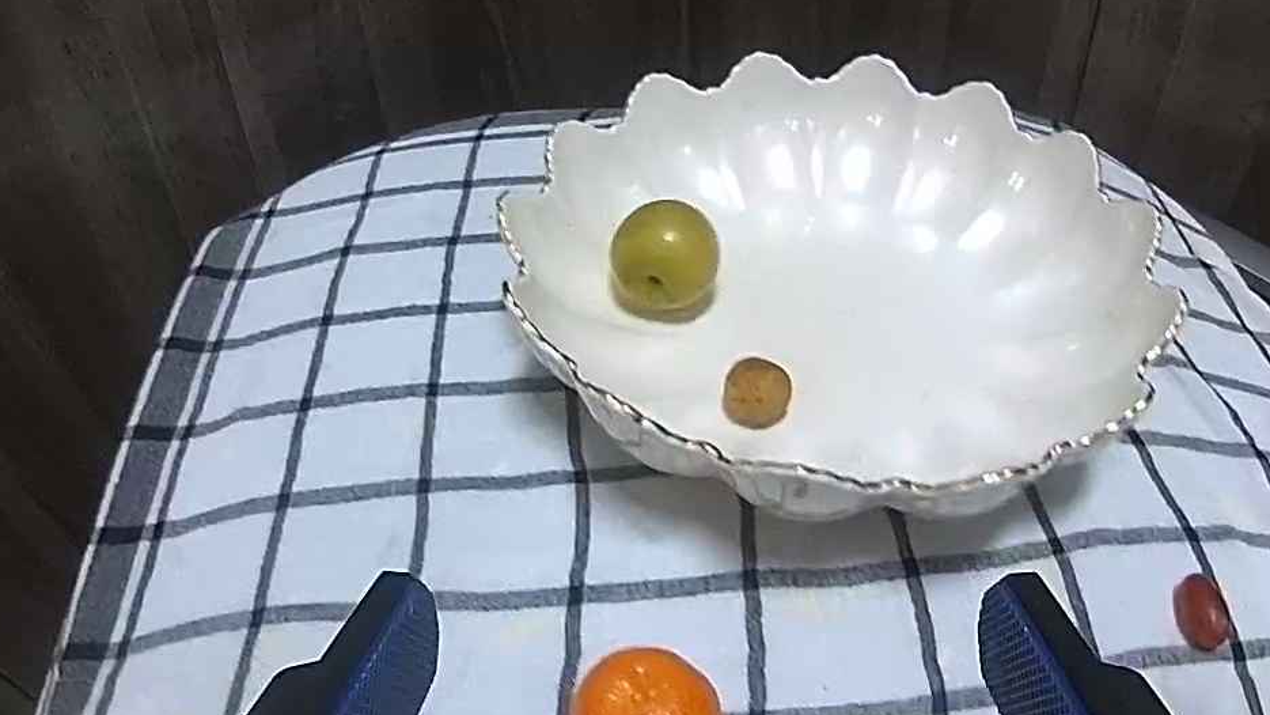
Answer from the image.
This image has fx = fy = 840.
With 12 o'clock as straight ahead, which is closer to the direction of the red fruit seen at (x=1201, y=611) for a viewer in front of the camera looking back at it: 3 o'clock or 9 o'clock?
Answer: 9 o'clock
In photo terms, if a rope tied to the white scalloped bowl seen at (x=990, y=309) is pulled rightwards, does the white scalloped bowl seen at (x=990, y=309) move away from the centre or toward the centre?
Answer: away from the centre
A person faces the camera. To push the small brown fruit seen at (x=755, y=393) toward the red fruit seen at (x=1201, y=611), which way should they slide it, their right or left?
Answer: left
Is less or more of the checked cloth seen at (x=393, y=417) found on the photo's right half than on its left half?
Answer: less
